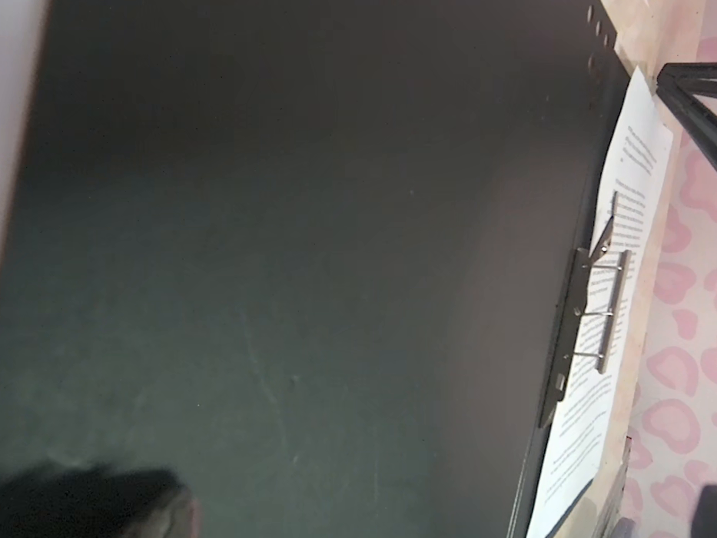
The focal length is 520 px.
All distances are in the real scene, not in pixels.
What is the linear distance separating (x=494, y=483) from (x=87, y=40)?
22.9 centimetres

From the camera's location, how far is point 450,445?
191 mm

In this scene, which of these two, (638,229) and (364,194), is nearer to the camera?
(364,194)

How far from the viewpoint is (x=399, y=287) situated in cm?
14.0

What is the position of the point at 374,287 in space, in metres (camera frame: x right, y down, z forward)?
(0.005, 0.004, 0.132)

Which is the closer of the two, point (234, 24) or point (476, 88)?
point (234, 24)

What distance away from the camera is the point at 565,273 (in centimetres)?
26.0

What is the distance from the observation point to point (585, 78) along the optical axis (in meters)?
0.218

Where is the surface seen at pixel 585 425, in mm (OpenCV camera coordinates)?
(174, 111, 382)

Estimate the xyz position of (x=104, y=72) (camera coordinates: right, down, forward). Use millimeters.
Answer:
(-34, -25, 75)

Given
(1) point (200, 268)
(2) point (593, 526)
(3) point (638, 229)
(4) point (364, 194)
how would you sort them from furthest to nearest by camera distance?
(2) point (593, 526)
(3) point (638, 229)
(4) point (364, 194)
(1) point (200, 268)

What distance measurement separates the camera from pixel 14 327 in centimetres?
7.6

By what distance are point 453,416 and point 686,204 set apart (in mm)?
551

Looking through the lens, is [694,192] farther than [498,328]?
Yes

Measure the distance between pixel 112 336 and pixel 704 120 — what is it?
373 mm

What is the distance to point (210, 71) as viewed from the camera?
8.6 centimetres

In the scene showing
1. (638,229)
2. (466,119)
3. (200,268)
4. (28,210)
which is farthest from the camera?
(638,229)

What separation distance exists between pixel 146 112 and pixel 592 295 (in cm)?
28.6

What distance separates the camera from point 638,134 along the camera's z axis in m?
0.318

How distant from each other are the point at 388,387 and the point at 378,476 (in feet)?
0.086

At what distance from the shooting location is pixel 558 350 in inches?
10.96

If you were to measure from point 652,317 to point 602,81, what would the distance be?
1.634ft

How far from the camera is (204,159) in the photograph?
0.089 meters
